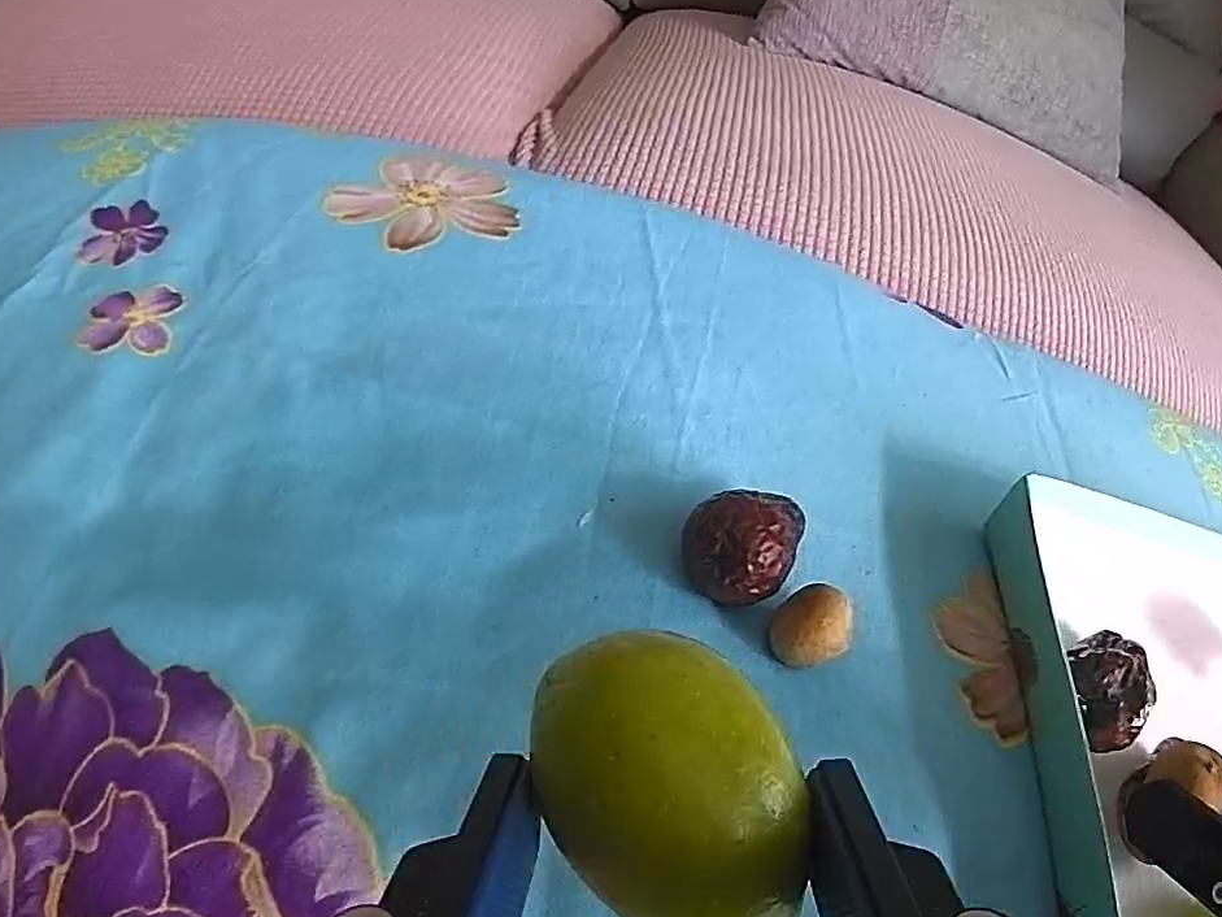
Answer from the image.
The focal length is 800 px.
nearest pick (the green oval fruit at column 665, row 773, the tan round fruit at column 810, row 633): The green oval fruit
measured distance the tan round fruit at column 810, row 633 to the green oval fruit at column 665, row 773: 12.7 centimeters
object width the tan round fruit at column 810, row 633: 2.4 centimeters
